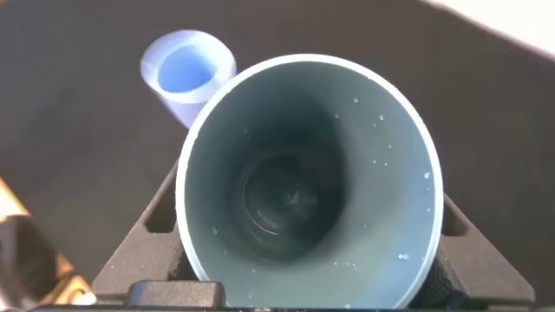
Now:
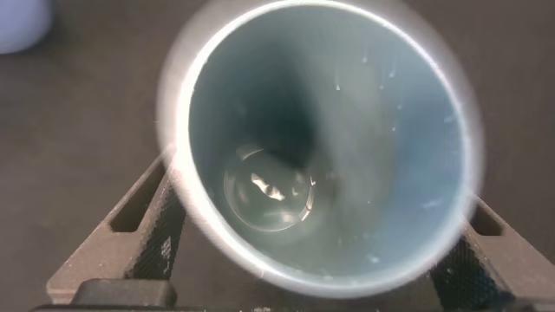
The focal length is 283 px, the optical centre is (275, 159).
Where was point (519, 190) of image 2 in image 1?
[494, 232]
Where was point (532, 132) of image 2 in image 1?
[506, 197]
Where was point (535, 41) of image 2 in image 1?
[511, 140]
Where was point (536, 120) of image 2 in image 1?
[509, 190]
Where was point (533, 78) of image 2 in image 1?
[509, 163]
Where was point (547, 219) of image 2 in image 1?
[513, 252]
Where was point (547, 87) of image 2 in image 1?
[519, 169]
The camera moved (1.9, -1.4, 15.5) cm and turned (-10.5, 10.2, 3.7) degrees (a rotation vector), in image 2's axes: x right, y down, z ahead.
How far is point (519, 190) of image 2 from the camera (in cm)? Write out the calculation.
Match in image 1: (494, 232)
Lens distortion: small
Without the rotation = (494, 232) rotated by (10.5, -10.2, -3.7) degrees = (421, 163)
Shift in x = 421 - 519 = -98 px
Pixels from centre = 421 - 275 = 146 px
Depth = (focal length × move right - pixels from centre × move ahead) / shift = (283 × 1.9 - 146 × 15.5) / (-98) = (537.7 - 2263) / (-98) = -1725.3 / (-98) = 17.6 cm
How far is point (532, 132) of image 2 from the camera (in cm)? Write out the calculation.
Match in image 1: (506, 197)
Lens distortion: small
Without the rotation = (506, 197) rotated by (10.5, -10.2, -3.7) degrees = (432, 132)
Shift in x = 432 - 532 = -100 px
Pixels from centre = 432 - 275 = 157 px
Depth = (focal length × move right - pixels from centre × move ahead) / shift = (283 × 1.9 - 157 × 15.5) / (-100) = (537.7 - 2433.5) / (-100) = -1895.8 / (-100) = 19.0 cm
